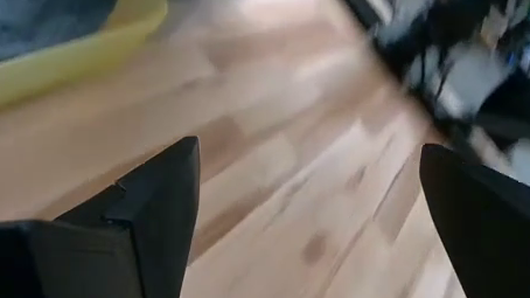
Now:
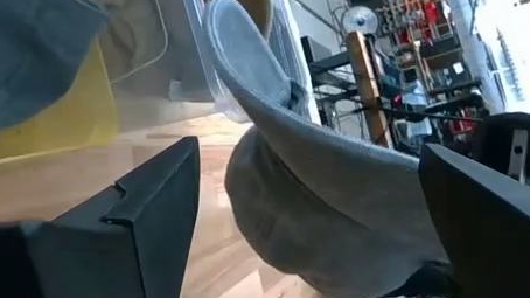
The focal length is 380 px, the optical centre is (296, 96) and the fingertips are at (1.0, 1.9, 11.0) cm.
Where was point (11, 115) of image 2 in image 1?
[85, 30]
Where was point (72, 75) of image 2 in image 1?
out of view
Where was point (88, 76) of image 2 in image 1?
out of view
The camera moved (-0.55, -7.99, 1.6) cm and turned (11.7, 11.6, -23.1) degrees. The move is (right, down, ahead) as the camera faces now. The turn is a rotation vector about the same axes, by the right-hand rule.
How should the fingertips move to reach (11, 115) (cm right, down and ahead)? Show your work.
Same point in image 1: (85, 30)
Lens distortion: small
Corrected for the turn = (85, 30) rotated by (-11.7, -11.6, 23.1) degrees = (17, 2)
Parallax in y = 2 - 115 = -113 px
Pixels from centre = 2 - 96 = -94 px
Depth = (focal length * move down - pixels from centre * move ahead) / parallax = (380 * (-7.99) - (-94) * 1.6) / (-113) = (-3036.2 - (-150.4)) / (-113) = -2885.8 / (-113) = 25.5 cm
Right of the camera: about -19.4 cm
Down from the camera: about 1.3 cm
From the fingertips = (right, down, depth) - fingertips = (-19.4, 1.3, 25.5) - (1.0, 1.9, 11.0) = (-20.4, -0.6, 14.5) cm
Would the fingertips close on that exact spot? no
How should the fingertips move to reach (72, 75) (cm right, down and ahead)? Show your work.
Same point in image 1: out of view, so can't triangulate
Depth: about 27.0 cm
Right of the camera: about -16.1 cm
Down from the camera: about -1.5 cm
From the fingertips = (right, down, depth) - fingertips = (-16.1, -1.5, 27.0) - (1.0, 1.9, 11.0) = (-17.1, -3.4, 16.0) cm
Would the fingertips close on that exact spot? no
